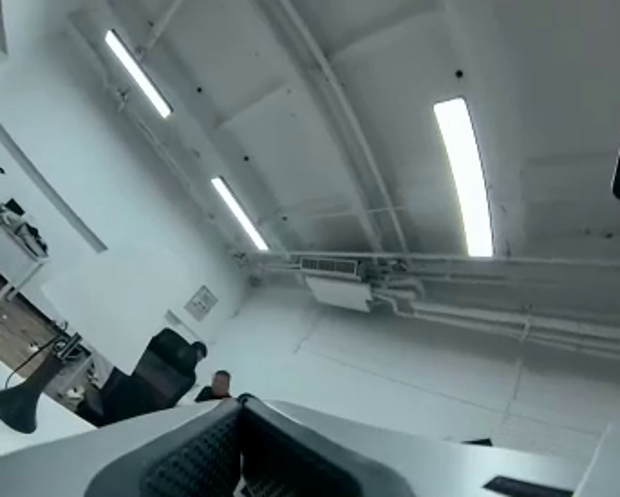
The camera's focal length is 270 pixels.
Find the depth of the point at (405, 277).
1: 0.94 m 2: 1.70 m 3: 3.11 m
3
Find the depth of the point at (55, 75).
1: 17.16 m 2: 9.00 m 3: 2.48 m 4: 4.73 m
3
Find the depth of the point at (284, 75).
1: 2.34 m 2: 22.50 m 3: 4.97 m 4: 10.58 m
1
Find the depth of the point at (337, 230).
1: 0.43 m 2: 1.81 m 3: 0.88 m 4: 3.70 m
4
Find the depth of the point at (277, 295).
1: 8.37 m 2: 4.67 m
2
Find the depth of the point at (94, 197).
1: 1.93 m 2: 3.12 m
2
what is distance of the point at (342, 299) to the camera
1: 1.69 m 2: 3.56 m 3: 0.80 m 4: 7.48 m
2
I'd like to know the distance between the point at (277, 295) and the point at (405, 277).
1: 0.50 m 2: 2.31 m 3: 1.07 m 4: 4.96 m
2
